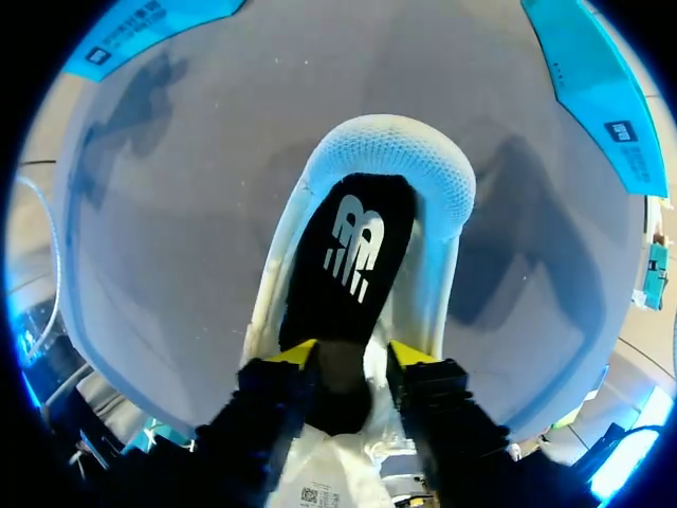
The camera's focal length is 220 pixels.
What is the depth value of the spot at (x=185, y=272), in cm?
16.0cm.
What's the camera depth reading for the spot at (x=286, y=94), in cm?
13.4cm.
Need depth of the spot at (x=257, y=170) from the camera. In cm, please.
14.7cm.
